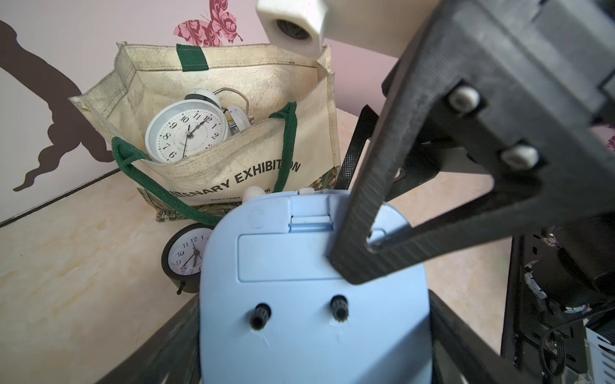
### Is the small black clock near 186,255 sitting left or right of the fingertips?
Left

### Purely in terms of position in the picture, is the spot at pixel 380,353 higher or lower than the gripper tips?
Lower

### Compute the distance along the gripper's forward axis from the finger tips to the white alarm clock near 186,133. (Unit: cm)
21.9 centimeters

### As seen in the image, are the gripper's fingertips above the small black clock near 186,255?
No

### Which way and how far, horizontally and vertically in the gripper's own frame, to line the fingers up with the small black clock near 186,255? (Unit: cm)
17.9 centimeters left, then 14.0 centimeters down

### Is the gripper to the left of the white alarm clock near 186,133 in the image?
No

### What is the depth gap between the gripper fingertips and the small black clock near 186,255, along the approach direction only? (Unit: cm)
17.2 centimeters

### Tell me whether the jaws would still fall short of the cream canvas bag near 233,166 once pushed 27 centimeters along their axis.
No

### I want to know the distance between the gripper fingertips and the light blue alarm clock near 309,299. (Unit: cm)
2.2 centimeters

